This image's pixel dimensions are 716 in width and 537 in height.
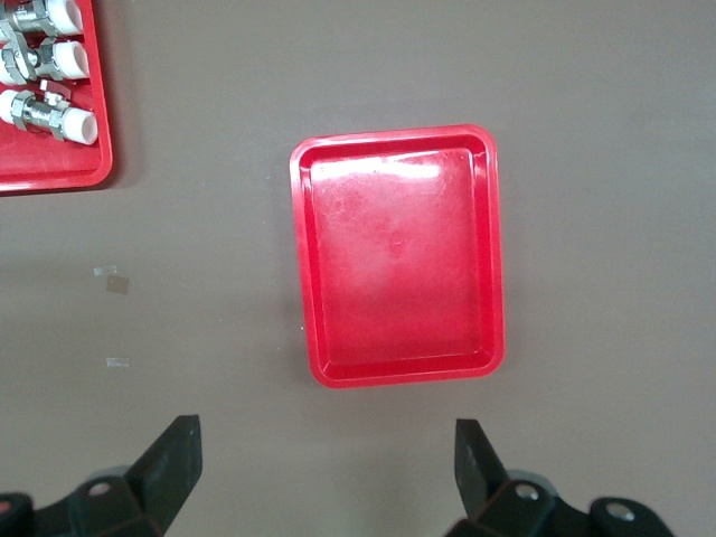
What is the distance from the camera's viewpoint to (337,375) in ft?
1.939

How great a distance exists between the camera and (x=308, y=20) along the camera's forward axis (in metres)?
0.550

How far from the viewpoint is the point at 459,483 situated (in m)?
0.141

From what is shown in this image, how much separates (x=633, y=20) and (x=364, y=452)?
68.9 centimetres

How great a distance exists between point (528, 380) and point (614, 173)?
0.309 metres

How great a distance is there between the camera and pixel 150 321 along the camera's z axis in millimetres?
602

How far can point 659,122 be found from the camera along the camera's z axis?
1.874 feet

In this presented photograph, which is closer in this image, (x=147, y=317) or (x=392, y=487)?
(x=147, y=317)

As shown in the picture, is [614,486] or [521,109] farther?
[614,486]

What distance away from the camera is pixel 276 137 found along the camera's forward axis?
1.869 feet

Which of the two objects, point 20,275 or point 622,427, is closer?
point 20,275

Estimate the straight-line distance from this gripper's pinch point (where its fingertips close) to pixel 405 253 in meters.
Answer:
0.440

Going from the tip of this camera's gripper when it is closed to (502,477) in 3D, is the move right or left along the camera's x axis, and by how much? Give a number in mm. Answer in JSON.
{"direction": "right", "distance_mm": 49}

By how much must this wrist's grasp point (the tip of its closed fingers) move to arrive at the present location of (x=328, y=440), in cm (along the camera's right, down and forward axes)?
(-3.6, 18.8, 46.6)

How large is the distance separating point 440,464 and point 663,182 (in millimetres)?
505

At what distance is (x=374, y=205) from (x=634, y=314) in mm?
400

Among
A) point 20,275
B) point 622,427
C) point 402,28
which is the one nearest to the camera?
point 402,28

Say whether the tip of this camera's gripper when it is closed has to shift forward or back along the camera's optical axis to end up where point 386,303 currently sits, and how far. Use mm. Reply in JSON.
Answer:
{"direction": "forward", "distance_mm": 435}

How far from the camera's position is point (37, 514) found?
0.106m

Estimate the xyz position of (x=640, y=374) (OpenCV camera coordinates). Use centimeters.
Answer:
(40.4, 15.0, 61.9)

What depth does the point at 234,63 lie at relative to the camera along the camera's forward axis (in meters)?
0.556

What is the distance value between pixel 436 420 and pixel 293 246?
0.323 m

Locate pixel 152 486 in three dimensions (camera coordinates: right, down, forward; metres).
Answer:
(-0.056, 0.058, 0.116)

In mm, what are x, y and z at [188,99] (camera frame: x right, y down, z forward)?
(-225, -224, 561)

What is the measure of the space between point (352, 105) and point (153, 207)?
11.77 inches

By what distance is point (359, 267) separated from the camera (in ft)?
1.942

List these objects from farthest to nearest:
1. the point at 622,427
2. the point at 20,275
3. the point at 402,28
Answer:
the point at 622,427 → the point at 20,275 → the point at 402,28
